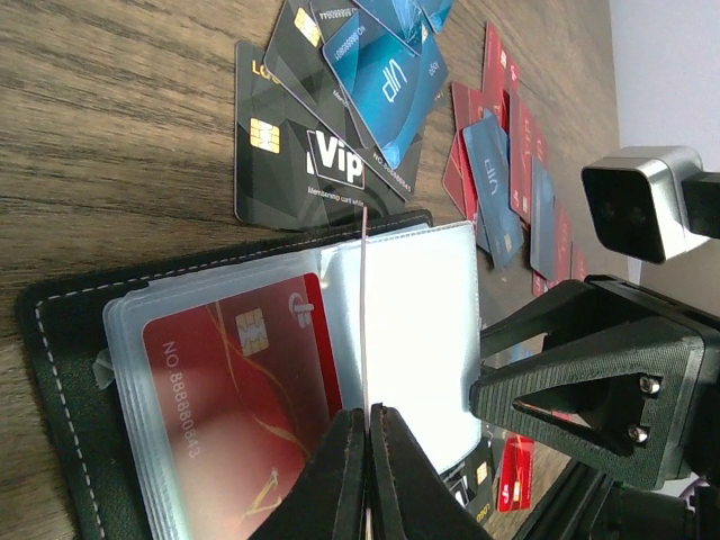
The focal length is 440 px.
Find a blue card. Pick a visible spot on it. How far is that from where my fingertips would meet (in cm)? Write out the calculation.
Where the fingertips would meet: at (367, 434), depth ≈ 9.5 cm
Blue card: at (488, 162), depth ≈ 25.8 cm
Forward = object depth - fingertip depth = 25.8 - 9.5 = 16.3 cm
Right of the fingertips ≈ 7.2 cm
Down from the fingertips ≈ -10.0 cm
Total distance = √(forward² + right² + down²) = √(16.3² + 7.2² + (-10.0)²) = 20.4 cm
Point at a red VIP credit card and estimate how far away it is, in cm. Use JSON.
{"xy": [243, 366], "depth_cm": 11.0}
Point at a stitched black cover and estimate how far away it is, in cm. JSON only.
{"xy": [59, 312], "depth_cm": 8.6}
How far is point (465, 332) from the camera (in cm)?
17.0
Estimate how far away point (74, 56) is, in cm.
9.5
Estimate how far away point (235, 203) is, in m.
0.124
